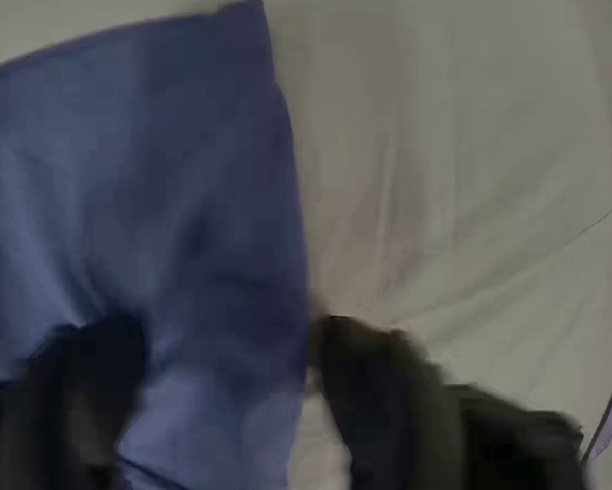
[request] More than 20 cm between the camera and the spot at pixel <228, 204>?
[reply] No.
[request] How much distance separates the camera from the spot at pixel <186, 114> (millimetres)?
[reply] 93 mm.
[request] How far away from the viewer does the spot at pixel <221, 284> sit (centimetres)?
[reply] 10.9 cm.
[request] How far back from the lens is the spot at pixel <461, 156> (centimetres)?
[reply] 12.0 cm.
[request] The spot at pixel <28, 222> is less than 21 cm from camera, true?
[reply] Yes.
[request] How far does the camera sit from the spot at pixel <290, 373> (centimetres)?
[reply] 11.8 cm.
